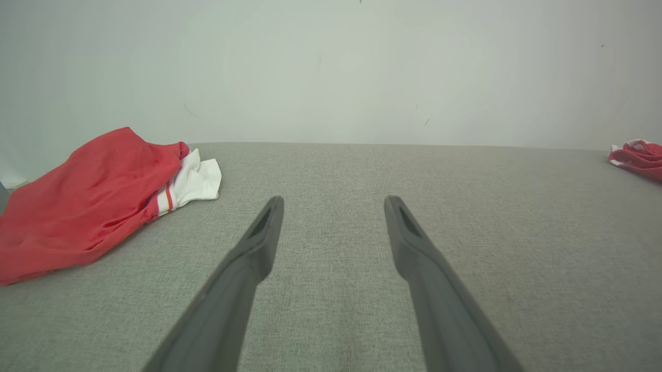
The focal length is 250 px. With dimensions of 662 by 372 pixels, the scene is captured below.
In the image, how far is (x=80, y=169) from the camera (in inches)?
10.76

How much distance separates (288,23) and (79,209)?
499 mm

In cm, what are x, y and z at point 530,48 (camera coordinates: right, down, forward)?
(45.6, -34.0, 54.4)

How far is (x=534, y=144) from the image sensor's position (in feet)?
2.164

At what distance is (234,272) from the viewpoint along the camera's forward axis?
2.74 inches

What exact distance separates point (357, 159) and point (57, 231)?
0.370 metres

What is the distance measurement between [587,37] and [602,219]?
1.760 ft

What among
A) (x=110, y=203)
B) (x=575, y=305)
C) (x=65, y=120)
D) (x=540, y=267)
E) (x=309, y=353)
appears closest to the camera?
(x=309, y=353)

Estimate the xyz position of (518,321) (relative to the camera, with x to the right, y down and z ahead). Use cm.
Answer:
(14.6, 9.7, 18.7)

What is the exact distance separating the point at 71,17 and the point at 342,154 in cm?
67.8

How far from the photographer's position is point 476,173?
36.4cm

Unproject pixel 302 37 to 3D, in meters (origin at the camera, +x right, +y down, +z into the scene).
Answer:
(-0.062, -0.345, 0.532)

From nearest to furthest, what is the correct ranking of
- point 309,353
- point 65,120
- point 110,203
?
point 309,353 → point 110,203 → point 65,120

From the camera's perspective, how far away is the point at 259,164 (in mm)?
380

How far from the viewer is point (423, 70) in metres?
0.568

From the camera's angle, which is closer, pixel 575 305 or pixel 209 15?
pixel 575 305

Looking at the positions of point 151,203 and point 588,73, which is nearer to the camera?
point 151,203

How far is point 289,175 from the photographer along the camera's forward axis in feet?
1.136

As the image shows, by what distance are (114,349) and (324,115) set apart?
56.4 centimetres

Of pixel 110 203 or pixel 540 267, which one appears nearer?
pixel 540 267

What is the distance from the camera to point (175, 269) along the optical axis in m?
0.218

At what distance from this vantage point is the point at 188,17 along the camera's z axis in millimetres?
508

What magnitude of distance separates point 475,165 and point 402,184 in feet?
0.505
